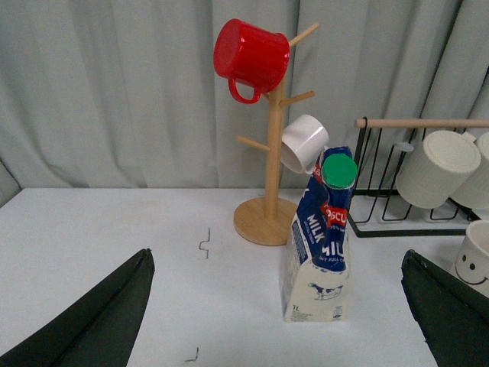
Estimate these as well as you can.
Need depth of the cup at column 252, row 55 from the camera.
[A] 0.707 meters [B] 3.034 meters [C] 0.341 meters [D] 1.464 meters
[C]
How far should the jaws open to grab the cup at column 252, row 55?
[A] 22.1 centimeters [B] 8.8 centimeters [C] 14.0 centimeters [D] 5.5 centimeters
[B]
